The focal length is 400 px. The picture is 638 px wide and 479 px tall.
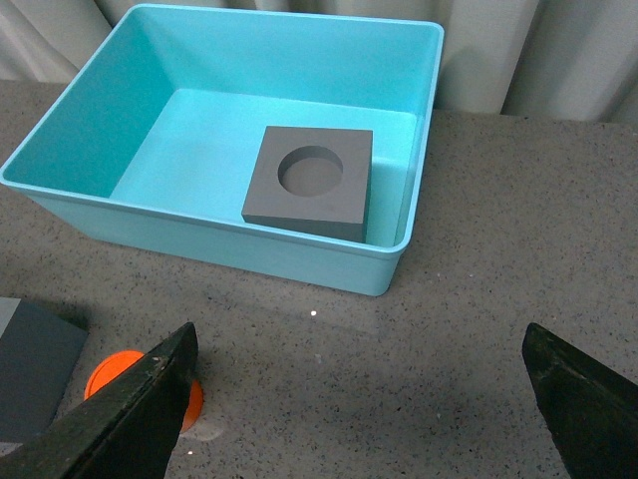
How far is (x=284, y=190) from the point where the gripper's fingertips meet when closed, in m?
0.21

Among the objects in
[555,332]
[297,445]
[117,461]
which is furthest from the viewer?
[555,332]

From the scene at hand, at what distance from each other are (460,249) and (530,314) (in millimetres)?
77

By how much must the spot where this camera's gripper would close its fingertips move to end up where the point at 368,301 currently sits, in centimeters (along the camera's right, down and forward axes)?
(3.3, 2.6, 23.5)

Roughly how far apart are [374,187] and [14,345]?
0.32 m

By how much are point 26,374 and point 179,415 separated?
27.3 cm

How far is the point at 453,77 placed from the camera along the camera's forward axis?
0.42m

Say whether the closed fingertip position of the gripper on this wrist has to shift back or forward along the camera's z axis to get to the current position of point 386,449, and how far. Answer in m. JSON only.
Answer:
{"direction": "forward", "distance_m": 0.180}

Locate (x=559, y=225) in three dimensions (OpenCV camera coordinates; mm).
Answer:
(217, -18, 356)

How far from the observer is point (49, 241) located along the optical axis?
15.56 inches

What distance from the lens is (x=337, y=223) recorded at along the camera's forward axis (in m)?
0.28

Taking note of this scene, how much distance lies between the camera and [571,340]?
1.002 feet

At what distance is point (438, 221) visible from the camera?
0.37 meters

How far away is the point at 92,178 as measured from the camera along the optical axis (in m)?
0.39

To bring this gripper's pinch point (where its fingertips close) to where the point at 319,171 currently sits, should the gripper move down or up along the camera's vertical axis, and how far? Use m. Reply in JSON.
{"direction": "up", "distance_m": 0.081}

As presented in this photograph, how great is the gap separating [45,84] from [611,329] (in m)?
0.69

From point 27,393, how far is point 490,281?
0.37 meters

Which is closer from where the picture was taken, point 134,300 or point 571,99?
point 134,300

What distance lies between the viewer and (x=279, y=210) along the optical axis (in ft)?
0.96

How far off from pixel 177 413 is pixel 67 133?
0.36m

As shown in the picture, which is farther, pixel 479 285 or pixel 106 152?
pixel 106 152

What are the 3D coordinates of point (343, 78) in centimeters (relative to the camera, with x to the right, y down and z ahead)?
(2.6, -17.6, 42.1)

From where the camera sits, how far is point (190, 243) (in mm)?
325

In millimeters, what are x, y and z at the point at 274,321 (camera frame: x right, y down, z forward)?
(-38, 65, 333)

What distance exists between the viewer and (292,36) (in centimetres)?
39.5

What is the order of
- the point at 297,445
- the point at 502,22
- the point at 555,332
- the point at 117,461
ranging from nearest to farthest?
the point at 117,461 → the point at 297,445 → the point at 555,332 → the point at 502,22

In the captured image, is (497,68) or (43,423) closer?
(43,423)
